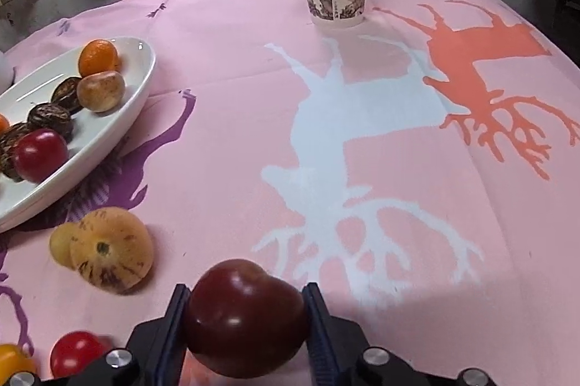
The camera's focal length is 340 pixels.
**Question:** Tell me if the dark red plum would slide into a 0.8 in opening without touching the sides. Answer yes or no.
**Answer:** No.

